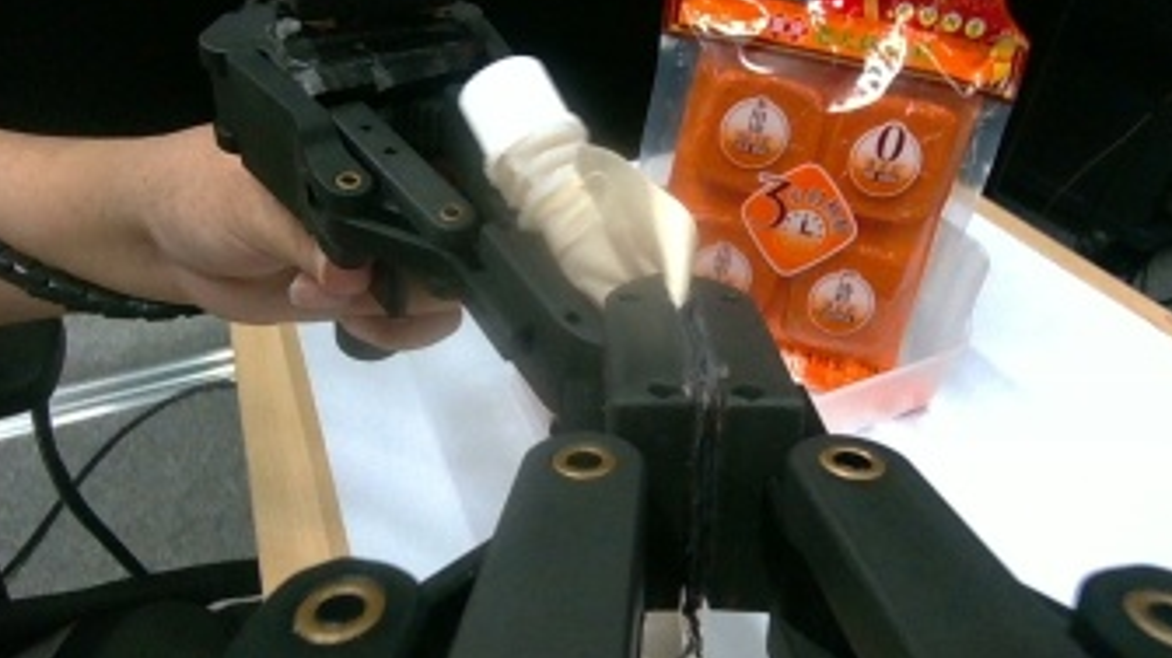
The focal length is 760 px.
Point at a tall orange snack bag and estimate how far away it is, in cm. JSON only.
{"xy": [841, 50], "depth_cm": 38.2}
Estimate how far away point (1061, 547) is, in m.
0.356
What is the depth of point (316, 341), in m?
0.465
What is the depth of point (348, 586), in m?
0.058
